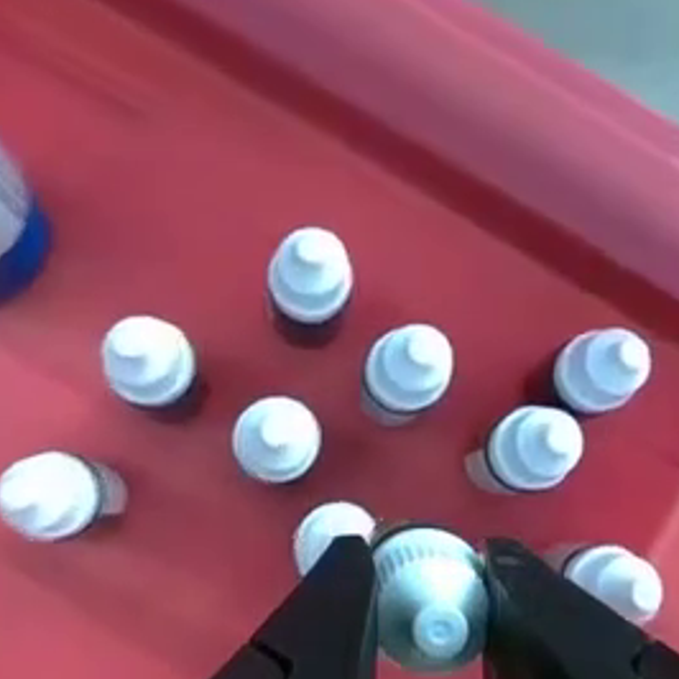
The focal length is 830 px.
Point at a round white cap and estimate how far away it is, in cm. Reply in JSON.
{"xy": [274, 430], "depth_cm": 16.1}
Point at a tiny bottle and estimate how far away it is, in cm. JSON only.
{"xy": [409, 358], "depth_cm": 16.3}
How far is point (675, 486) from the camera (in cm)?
21.0
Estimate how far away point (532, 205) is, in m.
0.195
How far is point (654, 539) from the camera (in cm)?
20.8
